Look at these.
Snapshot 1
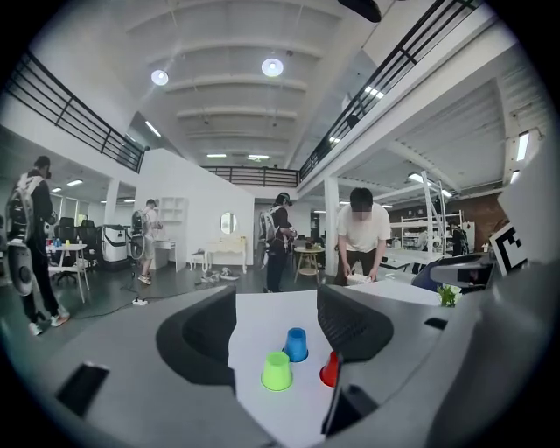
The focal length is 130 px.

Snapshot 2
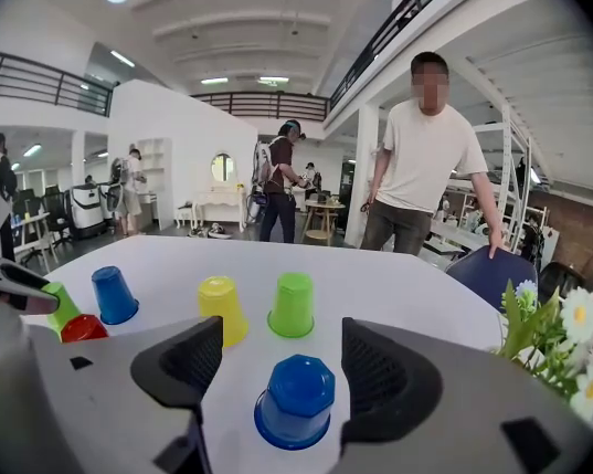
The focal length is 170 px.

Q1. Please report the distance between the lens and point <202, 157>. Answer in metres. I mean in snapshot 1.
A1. 8.03 m

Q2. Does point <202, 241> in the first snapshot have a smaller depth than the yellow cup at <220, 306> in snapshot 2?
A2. no

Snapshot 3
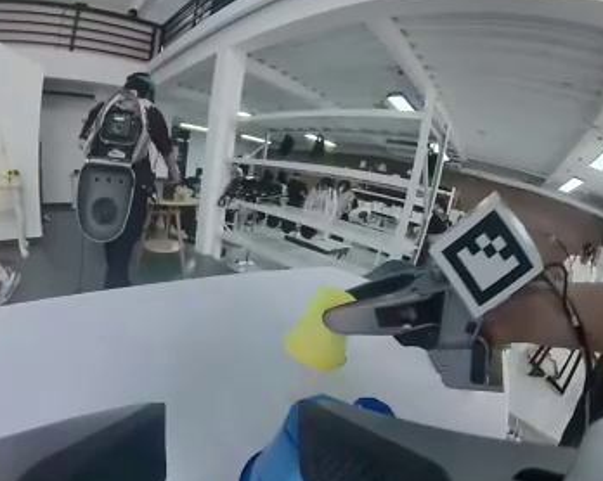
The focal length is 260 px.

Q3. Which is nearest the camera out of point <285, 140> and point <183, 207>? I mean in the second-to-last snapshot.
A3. point <285, 140>

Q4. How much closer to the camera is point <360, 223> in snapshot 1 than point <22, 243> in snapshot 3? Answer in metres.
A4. 0.54 m

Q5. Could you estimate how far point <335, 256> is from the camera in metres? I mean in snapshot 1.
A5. 2.88 m

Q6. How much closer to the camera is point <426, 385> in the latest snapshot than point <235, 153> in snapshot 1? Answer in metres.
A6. 7.55 m

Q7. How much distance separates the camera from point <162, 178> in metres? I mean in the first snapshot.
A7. 3.19 m

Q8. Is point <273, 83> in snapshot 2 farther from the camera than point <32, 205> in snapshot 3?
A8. yes

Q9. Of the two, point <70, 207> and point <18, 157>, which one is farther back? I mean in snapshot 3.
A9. point <70, 207>

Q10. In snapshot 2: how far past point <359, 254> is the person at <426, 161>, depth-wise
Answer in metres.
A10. 0.23 m

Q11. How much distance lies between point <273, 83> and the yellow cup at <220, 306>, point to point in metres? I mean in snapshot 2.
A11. 9.10 m

